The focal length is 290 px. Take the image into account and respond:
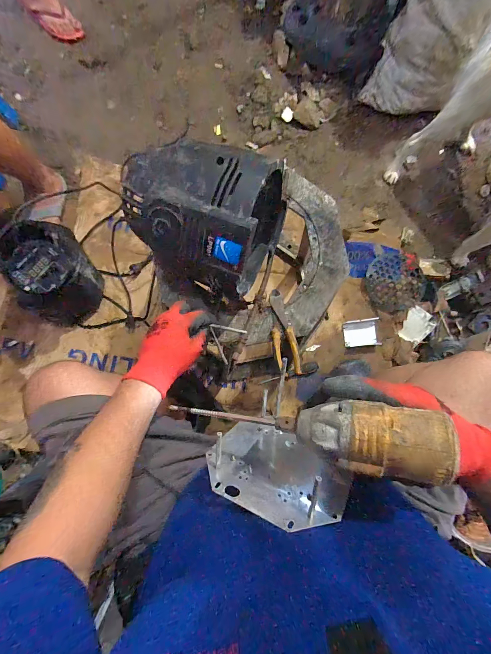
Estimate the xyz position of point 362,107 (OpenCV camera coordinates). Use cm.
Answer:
(44.2, -80.4, 118.0)

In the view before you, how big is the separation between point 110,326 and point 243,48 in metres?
1.121

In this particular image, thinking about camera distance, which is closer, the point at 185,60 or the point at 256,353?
the point at 256,353

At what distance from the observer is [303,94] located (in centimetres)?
118.8

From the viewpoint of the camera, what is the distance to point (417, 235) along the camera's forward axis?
1.034 metres

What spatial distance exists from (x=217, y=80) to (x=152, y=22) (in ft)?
1.108

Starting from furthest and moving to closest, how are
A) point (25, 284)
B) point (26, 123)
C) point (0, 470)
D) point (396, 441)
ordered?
point (26, 123)
point (0, 470)
point (25, 284)
point (396, 441)

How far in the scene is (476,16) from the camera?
0.850m

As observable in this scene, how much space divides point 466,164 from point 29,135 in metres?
1.480

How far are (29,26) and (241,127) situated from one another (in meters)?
0.762

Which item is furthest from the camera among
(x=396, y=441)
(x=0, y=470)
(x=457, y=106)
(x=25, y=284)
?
(x=457, y=106)

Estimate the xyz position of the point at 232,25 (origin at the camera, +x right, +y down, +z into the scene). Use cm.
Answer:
(-4.6, -109.7, 120.5)

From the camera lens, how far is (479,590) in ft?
1.020

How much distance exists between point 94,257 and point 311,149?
0.862 m

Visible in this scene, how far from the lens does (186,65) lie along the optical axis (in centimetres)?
115.4

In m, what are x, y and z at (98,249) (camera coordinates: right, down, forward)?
(-0.476, -0.240, 0.988)

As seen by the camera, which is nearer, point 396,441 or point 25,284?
point 396,441

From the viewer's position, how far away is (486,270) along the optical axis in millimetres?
995

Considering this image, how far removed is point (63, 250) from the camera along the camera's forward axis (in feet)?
2.433

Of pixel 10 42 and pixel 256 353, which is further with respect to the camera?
pixel 10 42

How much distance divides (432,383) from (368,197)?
825mm

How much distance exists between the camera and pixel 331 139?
3.749 ft

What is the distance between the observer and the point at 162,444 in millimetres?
426
